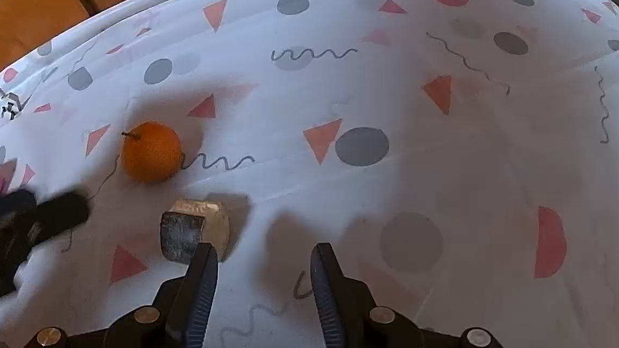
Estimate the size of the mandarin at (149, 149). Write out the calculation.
True span ~ 4.0 cm
Opposite edges: (143, 122), (158, 183)
Apparent span = sqrt((158 - 143)**2 + (183 - 122)**2) = 63 px
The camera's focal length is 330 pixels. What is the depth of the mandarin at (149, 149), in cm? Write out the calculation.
Depth = focal length * true span / apparent span = 330 * 4.0 / 63 = 21.0 cm
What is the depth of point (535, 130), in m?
0.150
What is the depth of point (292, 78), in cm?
23.7
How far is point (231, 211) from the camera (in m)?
0.181
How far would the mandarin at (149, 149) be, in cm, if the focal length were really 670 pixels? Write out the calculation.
Depth = focal length * true span / apparent span = 670 * 4.0 / 63 = 42.5 cm
